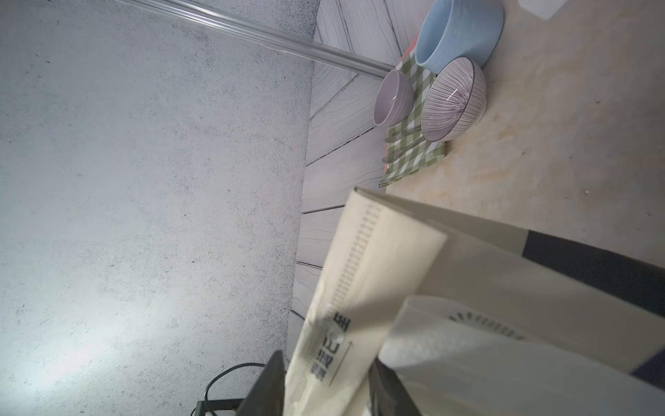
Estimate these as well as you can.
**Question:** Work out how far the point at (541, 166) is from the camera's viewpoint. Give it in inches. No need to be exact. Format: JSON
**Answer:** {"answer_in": 10}

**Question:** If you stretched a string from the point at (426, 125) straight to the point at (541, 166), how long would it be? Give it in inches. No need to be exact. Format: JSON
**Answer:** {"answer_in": 7}

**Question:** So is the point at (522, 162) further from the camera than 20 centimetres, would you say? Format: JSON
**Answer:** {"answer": true}

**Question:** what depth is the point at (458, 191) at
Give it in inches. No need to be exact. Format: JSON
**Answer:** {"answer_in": 15}

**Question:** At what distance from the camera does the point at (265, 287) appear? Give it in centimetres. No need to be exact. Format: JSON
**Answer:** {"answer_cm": 61}

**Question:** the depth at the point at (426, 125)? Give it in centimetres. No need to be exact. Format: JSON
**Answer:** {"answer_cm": 39}

